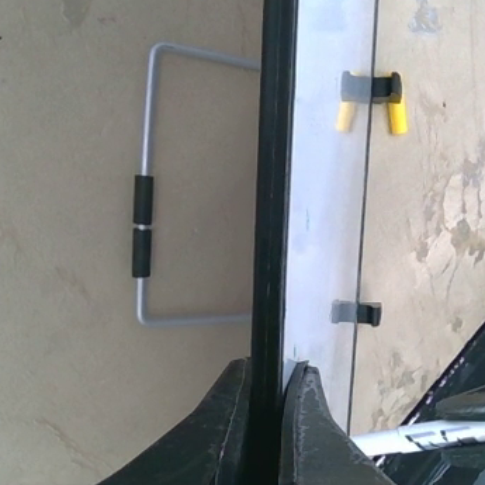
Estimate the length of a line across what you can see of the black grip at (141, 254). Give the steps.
Real size ≈ 2.7 cm
Opposite edges: (141, 229), (141, 277)
Apparent size = 277 - 229 = 48 px
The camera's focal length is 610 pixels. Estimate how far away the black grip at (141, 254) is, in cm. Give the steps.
Depth = focal length · real size / apparent size = 610 · 2.7 / 48 = 34.3 cm
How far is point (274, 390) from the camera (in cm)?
11.4
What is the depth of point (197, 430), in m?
0.098
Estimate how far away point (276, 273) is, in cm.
11.0
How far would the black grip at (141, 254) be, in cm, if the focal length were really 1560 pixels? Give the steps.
Depth = focal length · real size / apparent size = 1560 · 2.7 / 48 = 87.8 cm
